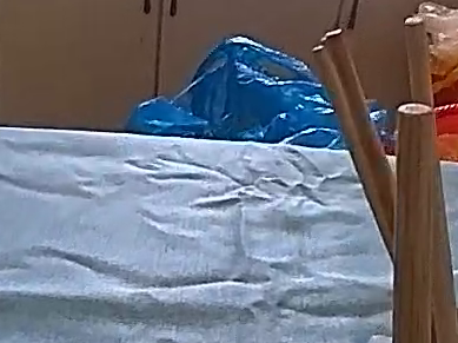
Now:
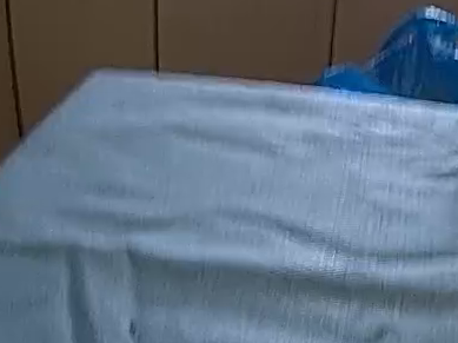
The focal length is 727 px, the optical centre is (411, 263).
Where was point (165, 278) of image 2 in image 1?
out of view
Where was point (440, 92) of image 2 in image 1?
[248, 114]
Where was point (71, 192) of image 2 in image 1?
out of view
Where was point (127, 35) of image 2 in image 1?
out of view
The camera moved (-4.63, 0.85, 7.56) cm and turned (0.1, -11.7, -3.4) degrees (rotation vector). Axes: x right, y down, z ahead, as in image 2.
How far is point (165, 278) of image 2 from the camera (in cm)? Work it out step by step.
Same point in image 1: out of view, so can't triangulate
Depth ≈ 33.1 cm
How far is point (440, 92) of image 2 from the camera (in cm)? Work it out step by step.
Same point in image 1: (248, 114)
Lens distortion: too large to triangulate
Depth ≈ 86.6 cm
